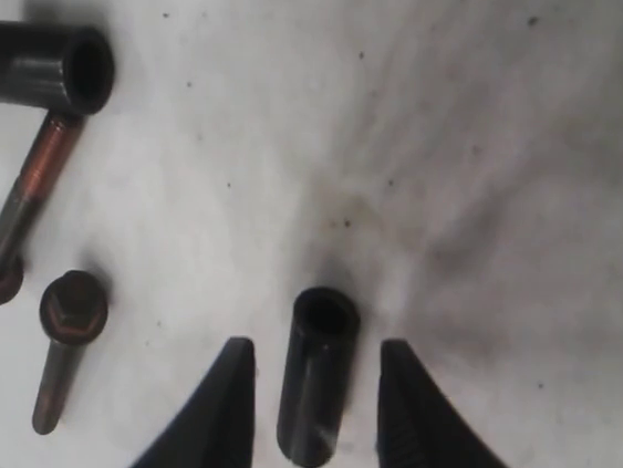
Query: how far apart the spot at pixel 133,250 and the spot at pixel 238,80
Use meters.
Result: Looks like 0.066 meters.
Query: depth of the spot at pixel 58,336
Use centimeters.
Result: The depth is 17.3 centimeters.
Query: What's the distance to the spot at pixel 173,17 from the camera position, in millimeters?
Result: It's roughly 124 millimeters from the lens.
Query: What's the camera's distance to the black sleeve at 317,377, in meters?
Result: 0.135 meters.
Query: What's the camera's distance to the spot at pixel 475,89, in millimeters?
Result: Close to 103 millimeters.
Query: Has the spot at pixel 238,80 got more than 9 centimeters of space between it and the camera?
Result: Yes
